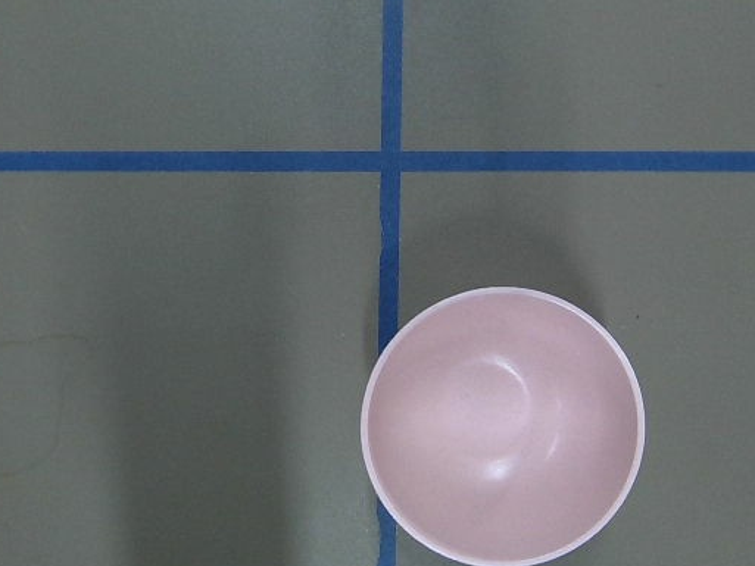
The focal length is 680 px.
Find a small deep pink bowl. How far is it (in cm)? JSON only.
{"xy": [504, 424], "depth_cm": 34.6}
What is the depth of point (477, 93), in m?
0.344
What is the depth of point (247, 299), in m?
0.351
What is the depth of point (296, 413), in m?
0.353
